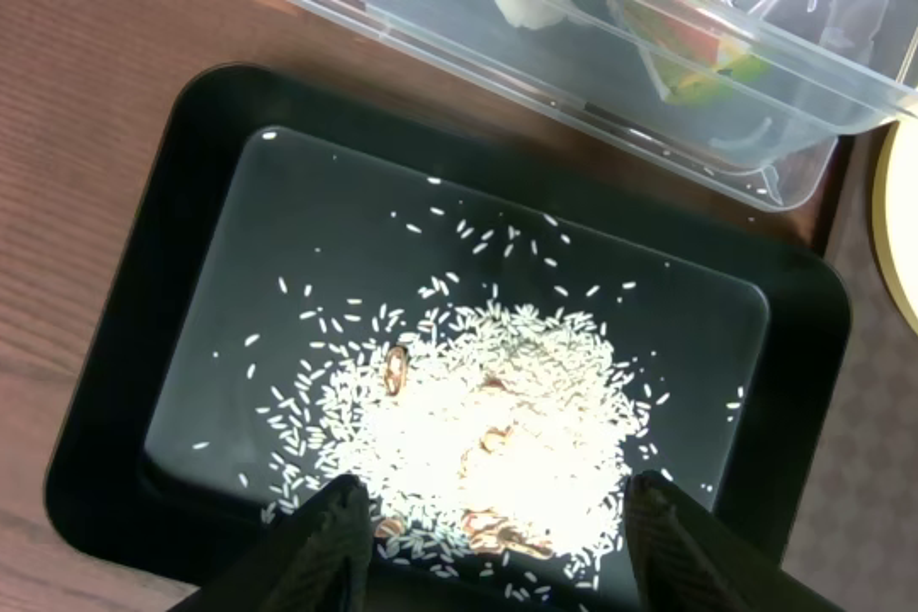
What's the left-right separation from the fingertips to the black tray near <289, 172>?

8.7 centimeters to the left.

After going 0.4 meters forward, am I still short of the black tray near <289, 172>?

No.

